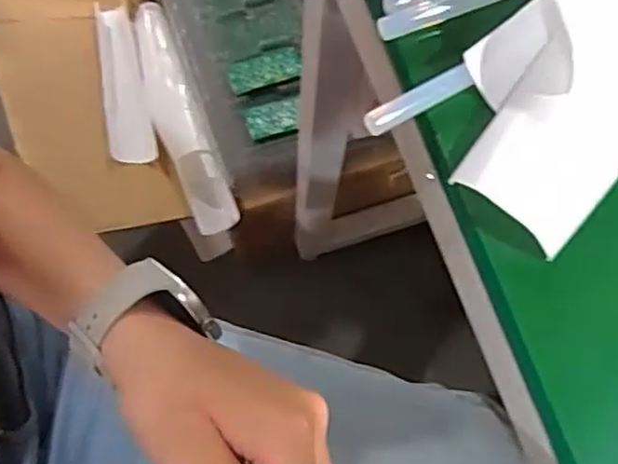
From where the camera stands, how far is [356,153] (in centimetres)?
90.2

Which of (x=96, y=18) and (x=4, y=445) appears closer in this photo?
(x=4, y=445)

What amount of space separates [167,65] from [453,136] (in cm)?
64.6

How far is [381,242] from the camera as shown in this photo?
3.538ft

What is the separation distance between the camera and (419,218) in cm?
104.7

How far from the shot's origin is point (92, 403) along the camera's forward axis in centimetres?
44.3

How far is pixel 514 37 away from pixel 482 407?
31.4 cm

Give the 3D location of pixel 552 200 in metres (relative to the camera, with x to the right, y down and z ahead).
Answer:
(0.108, -0.014, 0.294)

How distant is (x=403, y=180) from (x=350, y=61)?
383 mm

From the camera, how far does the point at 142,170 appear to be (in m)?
0.854

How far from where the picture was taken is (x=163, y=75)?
0.884 meters

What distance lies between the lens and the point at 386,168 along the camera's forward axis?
3.021ft

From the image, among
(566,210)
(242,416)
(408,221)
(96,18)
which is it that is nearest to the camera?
(242,416)

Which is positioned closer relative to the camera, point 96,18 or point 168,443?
point 168,443

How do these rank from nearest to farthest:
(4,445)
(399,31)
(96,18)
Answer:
(399,31)
(4,445)
(96,18)

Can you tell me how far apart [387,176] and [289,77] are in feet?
0.647

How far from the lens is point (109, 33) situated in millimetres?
926

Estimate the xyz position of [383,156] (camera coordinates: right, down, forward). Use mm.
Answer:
(102, -101, 901)

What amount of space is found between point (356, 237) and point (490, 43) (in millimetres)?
744

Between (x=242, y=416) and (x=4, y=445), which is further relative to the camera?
(x=4, y=445)

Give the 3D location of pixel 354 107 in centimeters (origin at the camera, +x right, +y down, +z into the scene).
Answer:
(4.2, -11.6, 62.2)

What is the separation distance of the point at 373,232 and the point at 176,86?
15.18 inches

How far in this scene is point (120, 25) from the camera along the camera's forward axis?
36.64 inches
